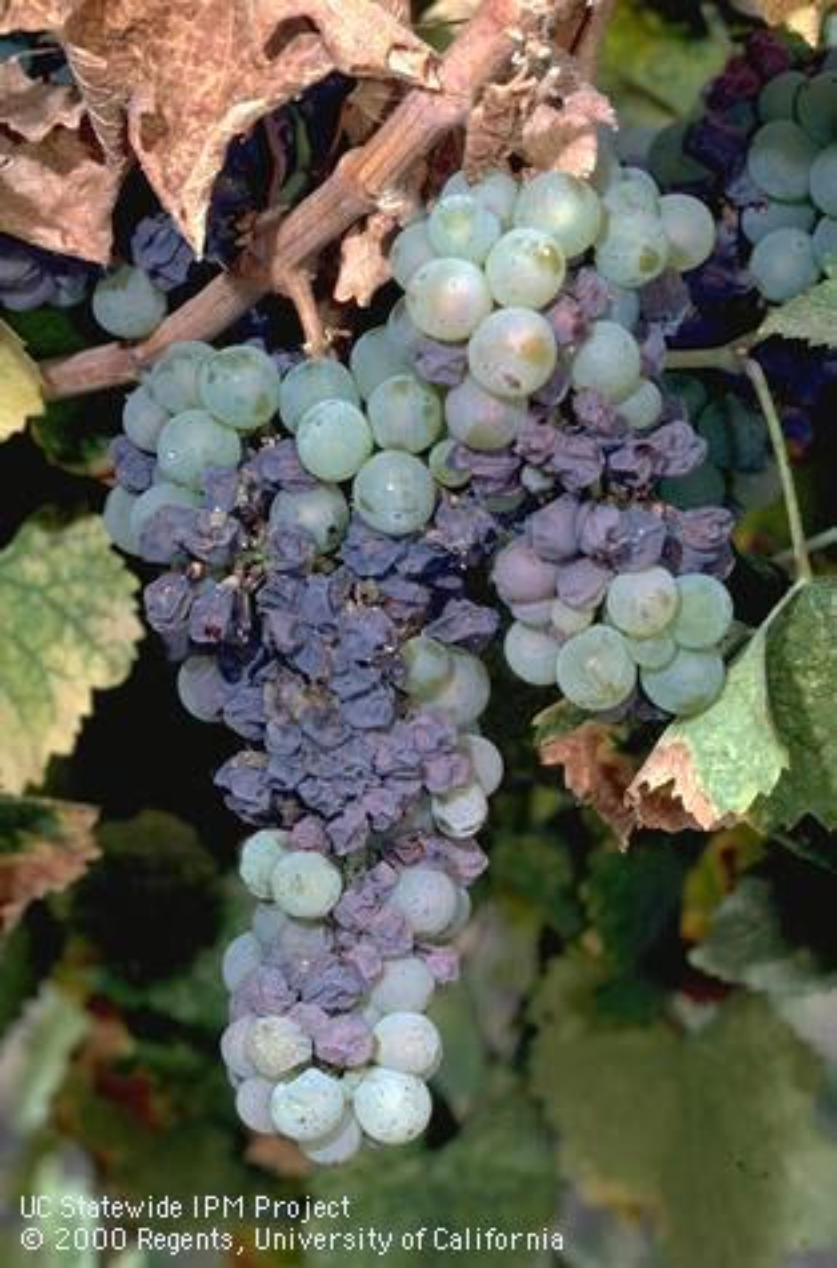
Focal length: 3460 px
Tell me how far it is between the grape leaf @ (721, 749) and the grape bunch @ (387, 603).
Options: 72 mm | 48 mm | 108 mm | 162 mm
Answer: 72 mm
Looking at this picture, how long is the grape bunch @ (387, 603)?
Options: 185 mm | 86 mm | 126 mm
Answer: 185 mm
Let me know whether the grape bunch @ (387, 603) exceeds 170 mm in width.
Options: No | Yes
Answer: No
